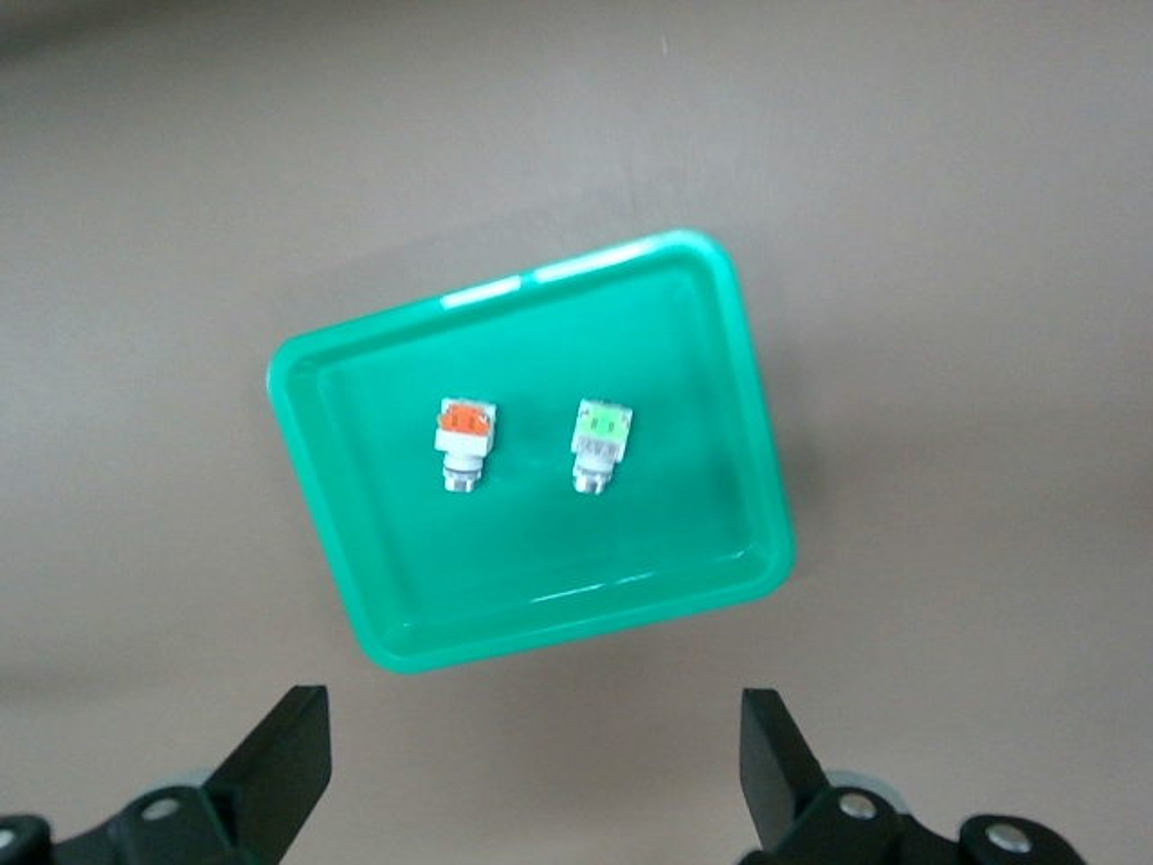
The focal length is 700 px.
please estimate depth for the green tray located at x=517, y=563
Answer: 21.1 inches
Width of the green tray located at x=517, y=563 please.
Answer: 12.9 inches
